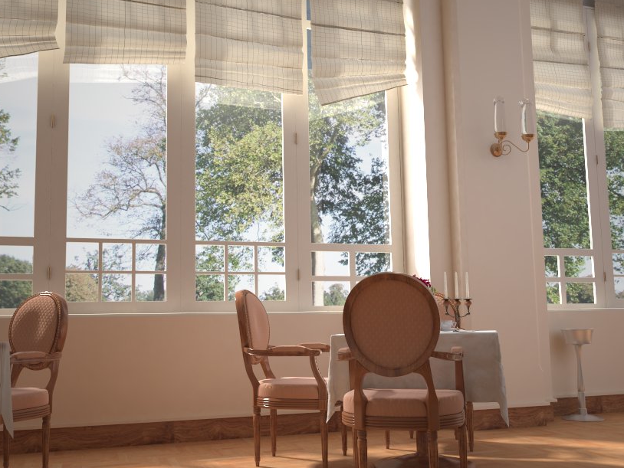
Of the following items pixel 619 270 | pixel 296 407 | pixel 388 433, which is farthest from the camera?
pixel 619 270

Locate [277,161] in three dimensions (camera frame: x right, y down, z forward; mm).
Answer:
(-247, -524, 4904)

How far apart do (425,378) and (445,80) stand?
2.97 m

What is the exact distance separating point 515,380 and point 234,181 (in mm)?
2399

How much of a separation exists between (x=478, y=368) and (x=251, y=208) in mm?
2231

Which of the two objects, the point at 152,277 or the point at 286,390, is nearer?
the point at 286,390

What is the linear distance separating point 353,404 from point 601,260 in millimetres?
3732

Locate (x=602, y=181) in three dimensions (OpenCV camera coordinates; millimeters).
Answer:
(2460, -441, 5835)

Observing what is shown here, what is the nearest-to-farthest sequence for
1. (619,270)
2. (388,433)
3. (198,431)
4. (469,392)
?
(469,392)
(388,433)
(198,431)
(619,270)

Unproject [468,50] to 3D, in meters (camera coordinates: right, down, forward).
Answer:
(1.13, -1.32, 4.96)

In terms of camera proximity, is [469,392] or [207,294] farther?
[207,294]

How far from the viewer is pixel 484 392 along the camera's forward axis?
9.99 feet

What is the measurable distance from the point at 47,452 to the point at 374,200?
2.85 metres

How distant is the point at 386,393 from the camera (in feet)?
9.48

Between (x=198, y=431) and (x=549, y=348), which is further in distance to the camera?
(x=549, y=348)

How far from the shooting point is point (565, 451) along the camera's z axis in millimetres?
3798

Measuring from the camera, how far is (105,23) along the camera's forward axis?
4.40 m

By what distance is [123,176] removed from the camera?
4.53 meters

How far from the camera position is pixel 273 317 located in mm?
4571

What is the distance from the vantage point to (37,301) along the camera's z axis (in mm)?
3575

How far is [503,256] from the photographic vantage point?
190 inches

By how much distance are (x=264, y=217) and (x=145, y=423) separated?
5.25 ft

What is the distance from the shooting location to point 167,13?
4572 millimetres
